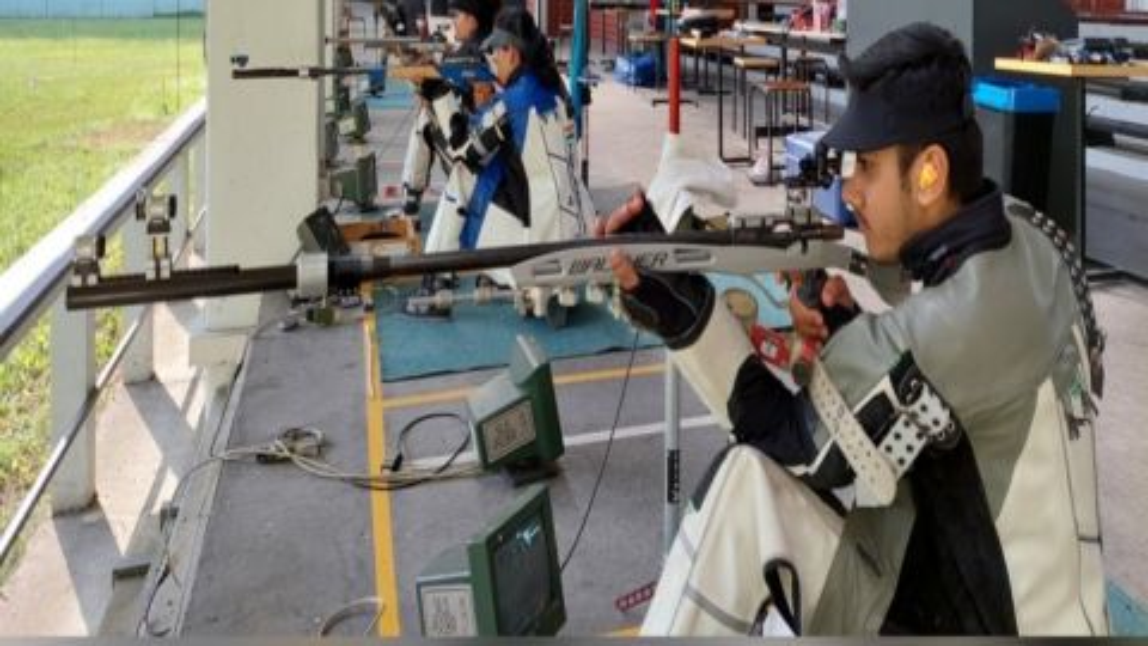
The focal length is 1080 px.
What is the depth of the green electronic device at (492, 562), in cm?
204.1
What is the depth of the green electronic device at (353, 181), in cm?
669.9
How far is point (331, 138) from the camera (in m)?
7.258
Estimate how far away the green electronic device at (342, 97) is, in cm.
821.1
